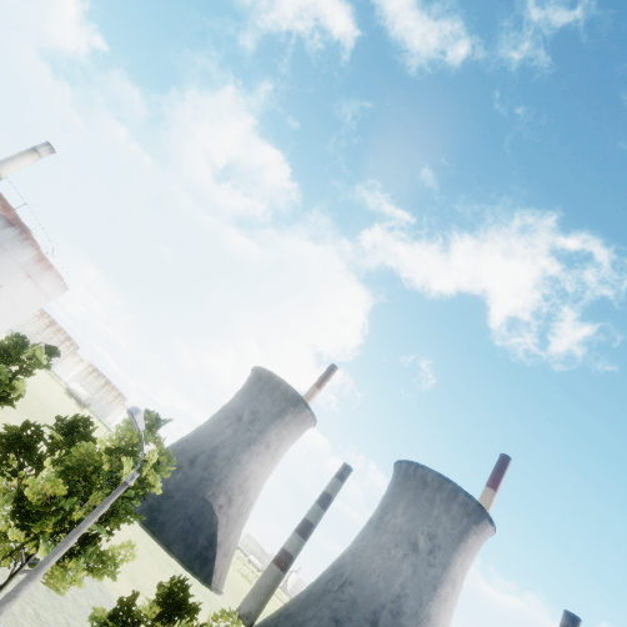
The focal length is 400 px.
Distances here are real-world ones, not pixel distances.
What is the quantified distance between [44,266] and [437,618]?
281ft

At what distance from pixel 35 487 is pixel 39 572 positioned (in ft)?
12.9

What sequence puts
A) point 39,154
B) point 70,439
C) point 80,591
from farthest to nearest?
point 39,154 > point 80,591 > point 70,439

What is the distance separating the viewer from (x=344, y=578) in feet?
254

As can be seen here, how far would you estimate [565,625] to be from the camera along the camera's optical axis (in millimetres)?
74320

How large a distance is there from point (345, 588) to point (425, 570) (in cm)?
1521

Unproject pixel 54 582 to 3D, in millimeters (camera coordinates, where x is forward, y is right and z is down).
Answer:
(17527, -10526, 10947)

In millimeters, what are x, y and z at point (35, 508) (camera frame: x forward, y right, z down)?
(14888, -9668, 6782)

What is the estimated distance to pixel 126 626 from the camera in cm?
1471

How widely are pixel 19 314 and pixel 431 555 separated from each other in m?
79.7

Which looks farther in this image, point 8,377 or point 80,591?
point 80,591

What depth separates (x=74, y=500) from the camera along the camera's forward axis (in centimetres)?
1615

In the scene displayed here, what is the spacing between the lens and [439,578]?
76264 mm

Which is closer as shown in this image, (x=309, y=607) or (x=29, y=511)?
(x=29, y=511)

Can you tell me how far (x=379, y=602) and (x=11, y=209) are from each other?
98763 mm

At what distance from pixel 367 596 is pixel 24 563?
2842 inches

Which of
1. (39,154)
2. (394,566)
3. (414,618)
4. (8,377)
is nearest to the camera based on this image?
(8,377)

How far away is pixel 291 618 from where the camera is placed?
73.9 m

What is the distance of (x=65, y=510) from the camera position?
16337mm

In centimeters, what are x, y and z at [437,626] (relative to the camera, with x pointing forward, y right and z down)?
(7328, 2254, 5531)

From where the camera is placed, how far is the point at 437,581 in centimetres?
7604

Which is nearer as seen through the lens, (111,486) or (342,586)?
(111,486)

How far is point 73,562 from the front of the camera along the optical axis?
17.4 m
